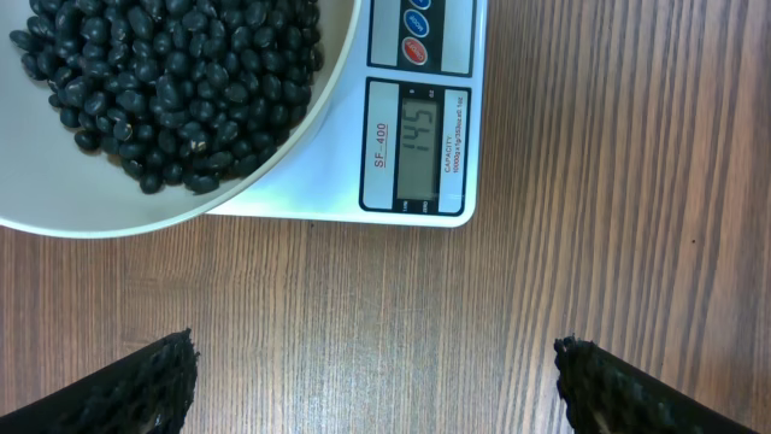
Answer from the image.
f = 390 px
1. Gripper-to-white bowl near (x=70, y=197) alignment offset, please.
left: 4.7 inches / up: 0.6 inches
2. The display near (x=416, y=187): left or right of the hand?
right
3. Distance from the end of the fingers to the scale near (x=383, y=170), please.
4.7 inches
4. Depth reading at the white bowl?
5.7 inches
